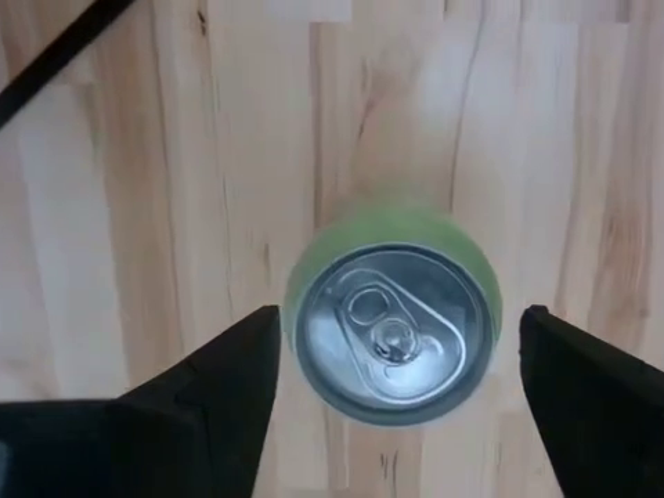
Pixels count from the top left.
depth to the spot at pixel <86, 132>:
23.1cm
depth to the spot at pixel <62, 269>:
24.4cm
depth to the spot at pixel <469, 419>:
23.9cm
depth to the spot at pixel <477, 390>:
23.6cm
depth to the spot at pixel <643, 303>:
21.8cm
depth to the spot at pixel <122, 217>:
23.7cm
